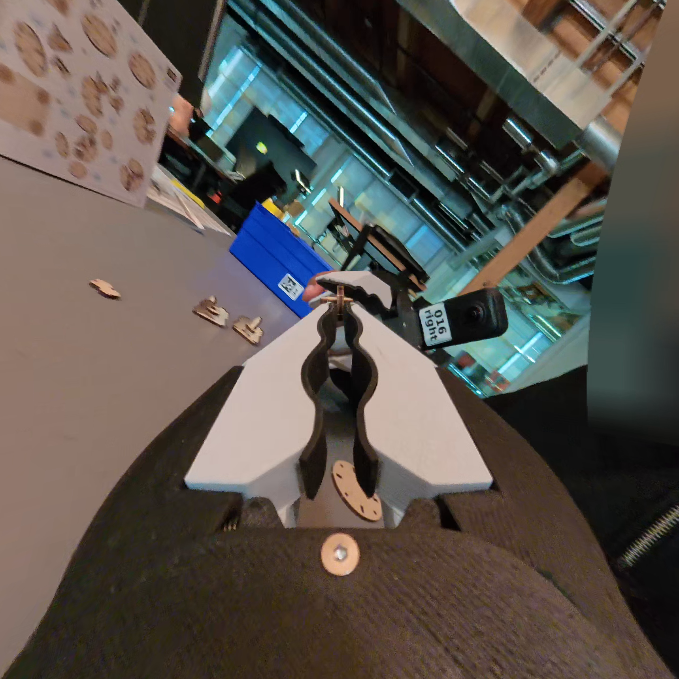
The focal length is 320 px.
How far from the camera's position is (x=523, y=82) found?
220.3 cm

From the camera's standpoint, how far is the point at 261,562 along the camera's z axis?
0.050 meters

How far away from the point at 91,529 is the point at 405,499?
2.38 inches

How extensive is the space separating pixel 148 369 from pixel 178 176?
2.899 meters

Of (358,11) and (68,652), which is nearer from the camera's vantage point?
(68,652)

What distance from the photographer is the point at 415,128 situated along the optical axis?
434.9 cm

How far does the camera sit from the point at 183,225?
1.640 feet

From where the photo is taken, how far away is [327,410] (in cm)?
34.2

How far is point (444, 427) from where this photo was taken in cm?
7.6

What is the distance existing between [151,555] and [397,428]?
0.173 feet

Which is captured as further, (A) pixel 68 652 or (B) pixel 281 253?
(B) pixel 281 253

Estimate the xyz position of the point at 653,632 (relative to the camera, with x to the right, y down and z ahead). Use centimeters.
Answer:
(16.4, 15.2, 16.3)

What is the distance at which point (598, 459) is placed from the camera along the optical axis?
255 mm

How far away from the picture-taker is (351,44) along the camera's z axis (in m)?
4.341

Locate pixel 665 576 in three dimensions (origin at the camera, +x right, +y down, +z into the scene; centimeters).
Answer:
(18.5, 13.4, 17.7)

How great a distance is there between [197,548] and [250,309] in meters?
0.385

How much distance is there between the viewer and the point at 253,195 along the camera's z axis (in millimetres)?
2435

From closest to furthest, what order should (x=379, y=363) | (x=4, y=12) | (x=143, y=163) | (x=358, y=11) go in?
(x=379, y=363)
(x=4, y=12)
(x=143, y=163)
(x=358, y=11)

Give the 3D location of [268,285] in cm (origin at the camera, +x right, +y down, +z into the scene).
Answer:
(-12.8, -10.0, 58.7)

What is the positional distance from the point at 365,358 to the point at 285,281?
19.78 inches

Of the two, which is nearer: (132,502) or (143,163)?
(132,502)

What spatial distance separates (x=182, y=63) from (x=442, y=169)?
4.982 m

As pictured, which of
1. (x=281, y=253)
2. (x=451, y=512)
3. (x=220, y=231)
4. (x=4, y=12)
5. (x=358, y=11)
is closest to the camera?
(x=451, y=512)
